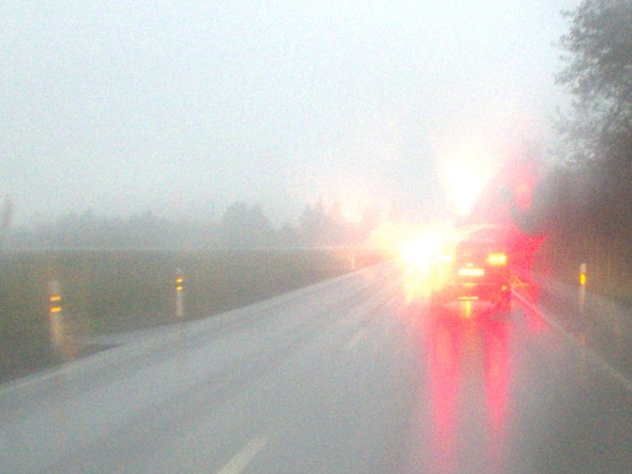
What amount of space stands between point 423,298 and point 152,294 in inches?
240

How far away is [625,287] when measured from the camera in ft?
86.1

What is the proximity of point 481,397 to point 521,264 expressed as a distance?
272cm

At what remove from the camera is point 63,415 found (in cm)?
1906

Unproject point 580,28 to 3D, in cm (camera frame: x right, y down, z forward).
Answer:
(688, -520, 3166)

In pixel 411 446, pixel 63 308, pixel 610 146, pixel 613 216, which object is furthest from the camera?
pixel 613 216

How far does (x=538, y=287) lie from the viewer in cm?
2524

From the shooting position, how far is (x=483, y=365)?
25203mm

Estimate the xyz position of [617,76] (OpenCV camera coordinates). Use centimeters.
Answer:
(678, -347, 2730)

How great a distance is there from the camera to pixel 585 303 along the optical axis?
26.5 metres

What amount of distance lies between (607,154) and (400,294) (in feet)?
36.0

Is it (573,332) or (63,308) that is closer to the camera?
(63,308)

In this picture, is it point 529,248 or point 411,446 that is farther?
point 529,248

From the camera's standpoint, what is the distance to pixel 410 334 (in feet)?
83.2

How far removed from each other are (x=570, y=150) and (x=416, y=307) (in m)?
24.2

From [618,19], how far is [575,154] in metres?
21.7

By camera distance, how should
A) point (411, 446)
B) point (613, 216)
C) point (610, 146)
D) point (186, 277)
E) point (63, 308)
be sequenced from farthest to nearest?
1. point (613, 216)
2. point (610, 146)
3. point (186, 277)
4. point (63, 308)
5. point (411, 446)

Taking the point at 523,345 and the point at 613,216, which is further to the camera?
the point at 613,216

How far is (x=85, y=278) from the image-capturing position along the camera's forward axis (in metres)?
19.3

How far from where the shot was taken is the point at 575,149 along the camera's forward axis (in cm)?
4735

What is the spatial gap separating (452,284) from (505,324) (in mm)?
1380

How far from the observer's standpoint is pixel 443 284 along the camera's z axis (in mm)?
25395

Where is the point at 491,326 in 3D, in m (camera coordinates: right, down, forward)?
(3.60, 1.77, 25.23)
